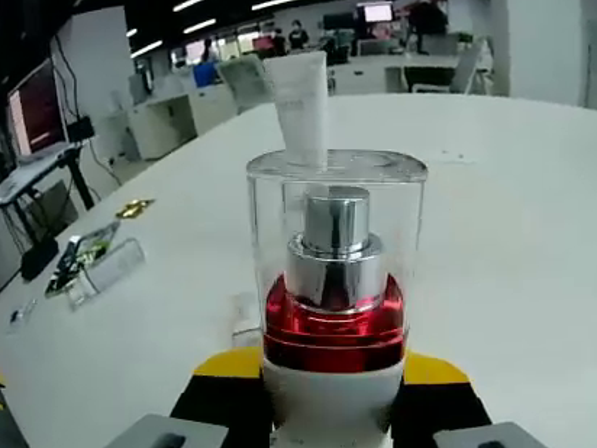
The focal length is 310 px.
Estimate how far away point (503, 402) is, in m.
0.145
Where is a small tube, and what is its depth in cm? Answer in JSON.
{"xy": [296, 76], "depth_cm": 25.0}
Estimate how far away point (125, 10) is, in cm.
326.0
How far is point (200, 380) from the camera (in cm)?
7.4
